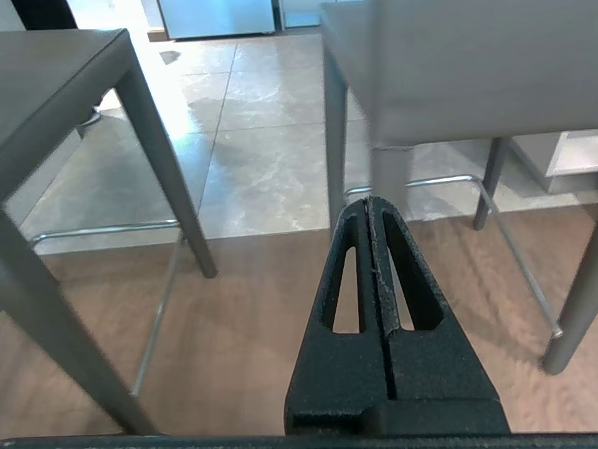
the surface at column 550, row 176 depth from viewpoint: 106 centimetres
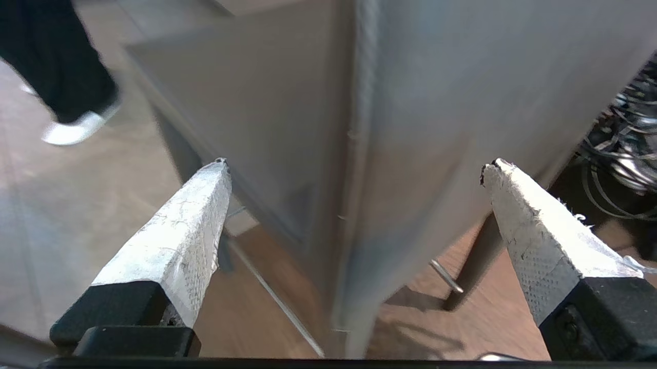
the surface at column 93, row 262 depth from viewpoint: 81 centimetres
